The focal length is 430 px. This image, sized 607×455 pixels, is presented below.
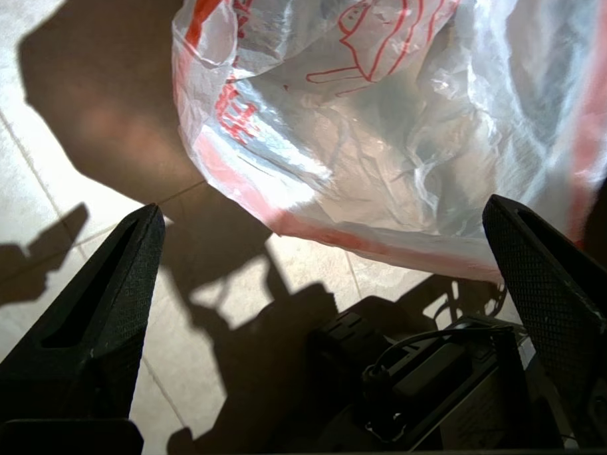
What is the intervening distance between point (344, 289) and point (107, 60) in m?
0.41

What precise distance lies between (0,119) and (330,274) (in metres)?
0.42

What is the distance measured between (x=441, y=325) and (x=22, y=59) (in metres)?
0.68

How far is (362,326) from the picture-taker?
0.54 meters

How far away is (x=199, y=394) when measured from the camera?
0.51 m

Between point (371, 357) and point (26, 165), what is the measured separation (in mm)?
403

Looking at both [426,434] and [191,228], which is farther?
[191,228]

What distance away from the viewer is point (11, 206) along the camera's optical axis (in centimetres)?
37.6

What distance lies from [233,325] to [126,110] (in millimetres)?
273

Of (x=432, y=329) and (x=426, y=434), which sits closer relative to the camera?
(x=426, y=434)

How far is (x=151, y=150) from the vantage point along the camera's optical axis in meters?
0.45

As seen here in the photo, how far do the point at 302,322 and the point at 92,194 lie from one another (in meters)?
0.31

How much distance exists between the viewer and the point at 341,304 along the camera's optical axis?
62.6 centimetres

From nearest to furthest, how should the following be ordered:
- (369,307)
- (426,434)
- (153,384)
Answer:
(426,434) < (153,384) < (369,307)

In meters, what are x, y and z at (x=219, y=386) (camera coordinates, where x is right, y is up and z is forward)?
(-0.104, -0.194, 0.524)

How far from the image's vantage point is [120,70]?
1.378ft

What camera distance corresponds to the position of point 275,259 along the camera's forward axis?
55.3 centimetres

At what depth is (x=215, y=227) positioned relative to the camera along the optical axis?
49.9cm

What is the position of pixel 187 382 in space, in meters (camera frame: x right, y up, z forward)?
(-0.136, -0.181, 0.500)

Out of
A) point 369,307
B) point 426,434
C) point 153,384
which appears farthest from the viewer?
point 369,307

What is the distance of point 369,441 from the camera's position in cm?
38.2

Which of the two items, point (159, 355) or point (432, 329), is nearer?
point (159, 355)

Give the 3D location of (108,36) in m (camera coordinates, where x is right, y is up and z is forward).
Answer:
(-0.188, 0.183, 0.409)
